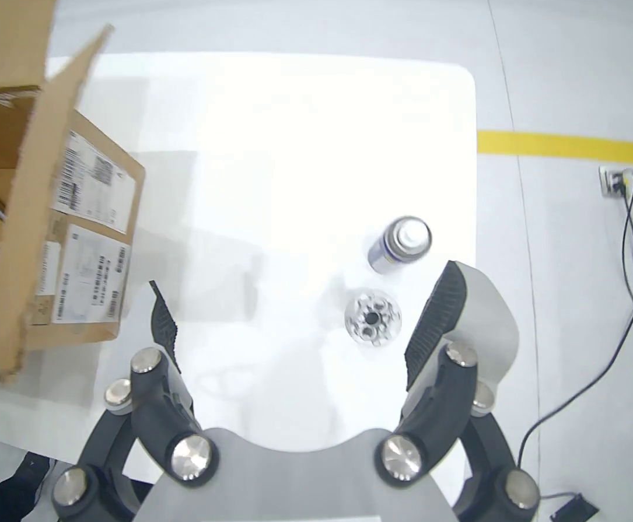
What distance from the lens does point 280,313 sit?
1.141ft

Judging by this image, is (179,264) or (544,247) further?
(544,247)

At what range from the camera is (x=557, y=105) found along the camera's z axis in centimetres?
105.4

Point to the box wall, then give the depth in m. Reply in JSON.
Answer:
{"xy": [91, 227], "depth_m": 0.296}

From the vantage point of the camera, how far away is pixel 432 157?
370mm

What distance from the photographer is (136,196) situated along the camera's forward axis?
363mm

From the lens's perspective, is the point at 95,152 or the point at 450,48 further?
the point at 450,48

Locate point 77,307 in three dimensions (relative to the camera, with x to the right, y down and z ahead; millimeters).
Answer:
(-258, 52, 291)

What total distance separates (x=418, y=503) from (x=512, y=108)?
1398mm

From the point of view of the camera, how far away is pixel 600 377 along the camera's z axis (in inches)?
33.49

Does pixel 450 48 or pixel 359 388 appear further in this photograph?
pixel 450 48

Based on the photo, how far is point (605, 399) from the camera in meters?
0.84

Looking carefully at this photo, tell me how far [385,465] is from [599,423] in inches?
48.72

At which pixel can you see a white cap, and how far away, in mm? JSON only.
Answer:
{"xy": [413, 233], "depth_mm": 249}

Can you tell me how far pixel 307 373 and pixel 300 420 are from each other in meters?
0.05

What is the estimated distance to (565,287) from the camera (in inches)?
35.85

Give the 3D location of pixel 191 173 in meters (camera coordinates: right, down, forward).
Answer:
(-0.173, -0.116, 0.374)

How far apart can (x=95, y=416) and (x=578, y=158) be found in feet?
5.07

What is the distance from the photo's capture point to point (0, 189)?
0.37m
